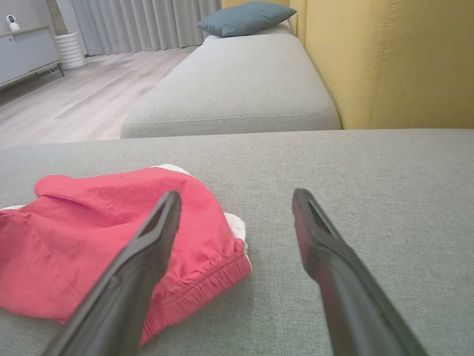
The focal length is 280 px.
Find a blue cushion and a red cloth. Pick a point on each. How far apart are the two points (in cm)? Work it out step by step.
Blue cushion: pixel (245, 18), depth ≈ 155.8 cm
Red cloth: pixel (28, 255), depth ≈ 24.5 cm
Offset across the image ≈ 100.2 cm
Depth offset = 155.8 - 24.5 = 131.3 cm
Distance = √(offset across the image² + depth offset²) = √(100.2² + 131.3²) = 165.2 cm
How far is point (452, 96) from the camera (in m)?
0.498
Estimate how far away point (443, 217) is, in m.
0.268
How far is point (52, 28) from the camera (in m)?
2.906
